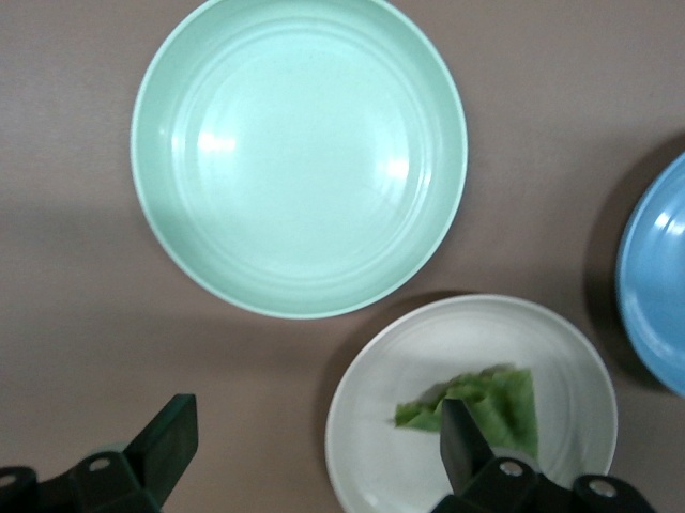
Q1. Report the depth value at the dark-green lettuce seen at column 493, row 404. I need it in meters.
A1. 0.275 m

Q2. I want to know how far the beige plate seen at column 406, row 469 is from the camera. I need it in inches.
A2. 11.7 in

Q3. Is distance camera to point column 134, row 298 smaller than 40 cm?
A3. yes

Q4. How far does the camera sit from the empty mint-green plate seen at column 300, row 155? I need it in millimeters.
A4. 264 mm

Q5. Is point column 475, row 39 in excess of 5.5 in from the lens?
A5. yes

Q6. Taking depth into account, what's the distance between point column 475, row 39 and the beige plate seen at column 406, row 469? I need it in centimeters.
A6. 29.9 cm

